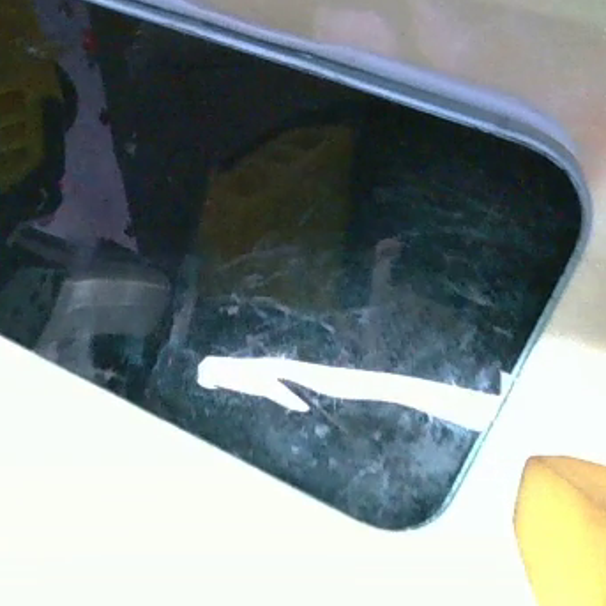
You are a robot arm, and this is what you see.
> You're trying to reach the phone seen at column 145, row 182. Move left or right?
left
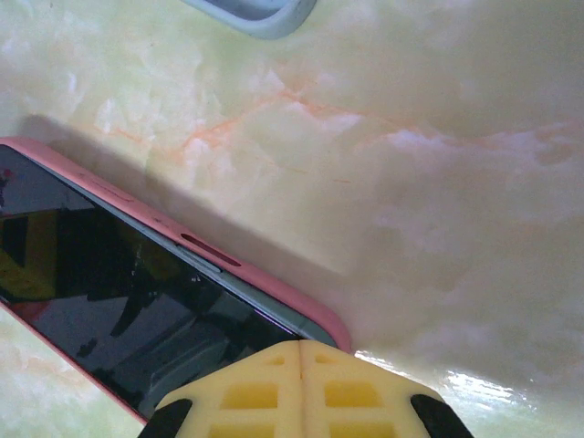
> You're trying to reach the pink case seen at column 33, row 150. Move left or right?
left
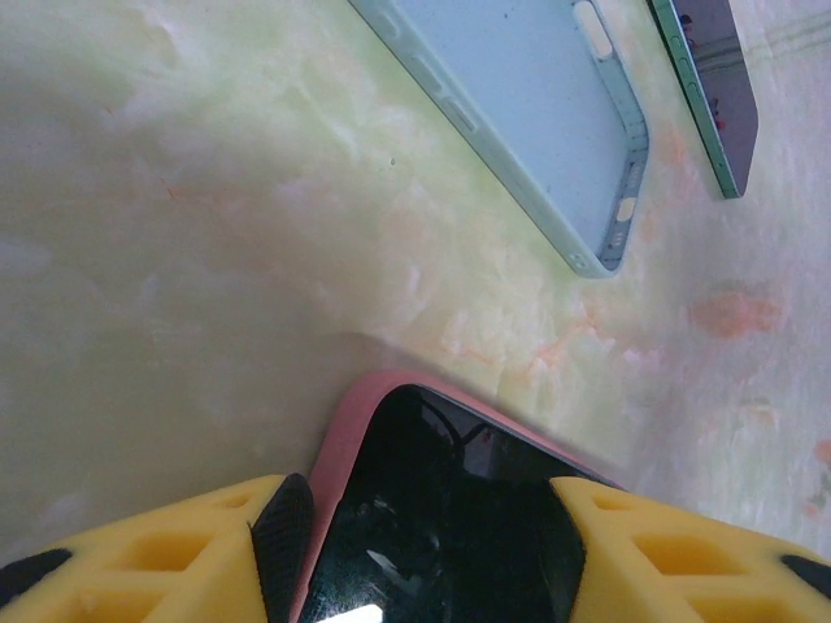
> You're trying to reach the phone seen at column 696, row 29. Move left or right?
right
